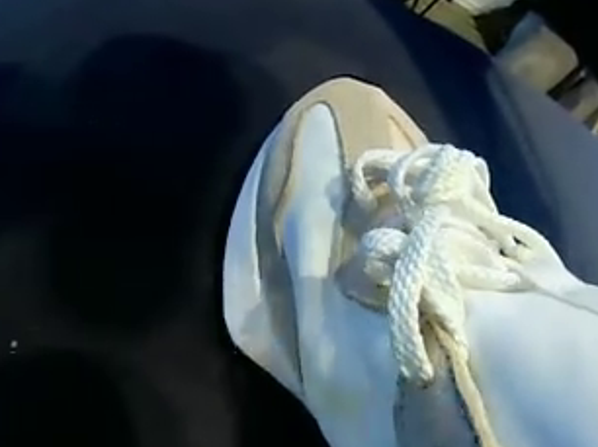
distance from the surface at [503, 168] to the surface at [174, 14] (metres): 0.277
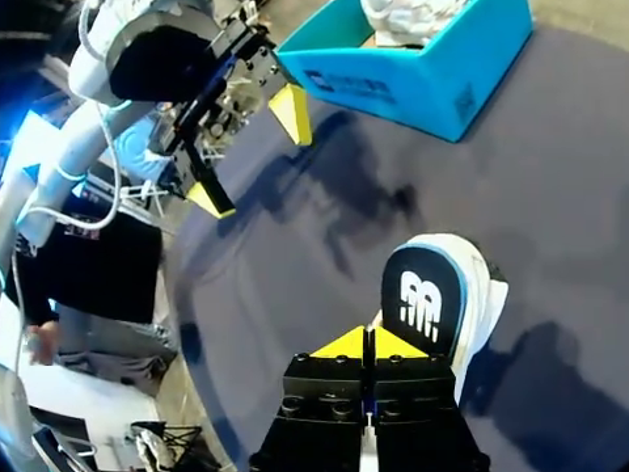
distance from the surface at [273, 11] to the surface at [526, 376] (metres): 6.726
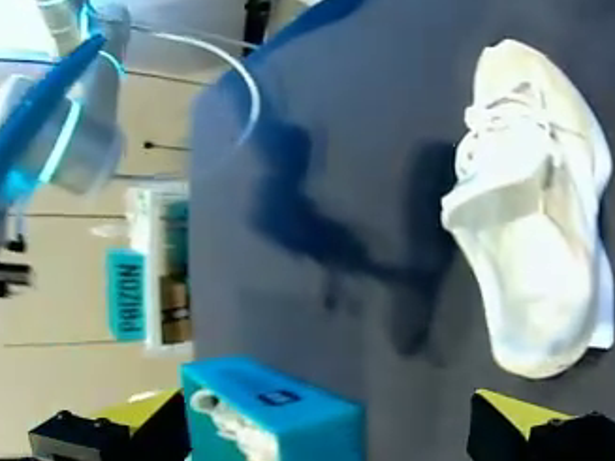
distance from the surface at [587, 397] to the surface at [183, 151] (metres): 2.216
